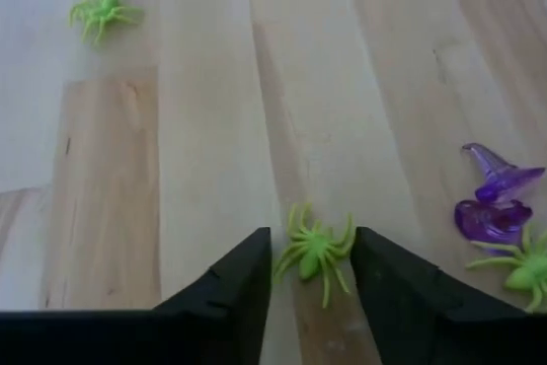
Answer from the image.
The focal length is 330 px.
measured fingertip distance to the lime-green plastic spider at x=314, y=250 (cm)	0.7
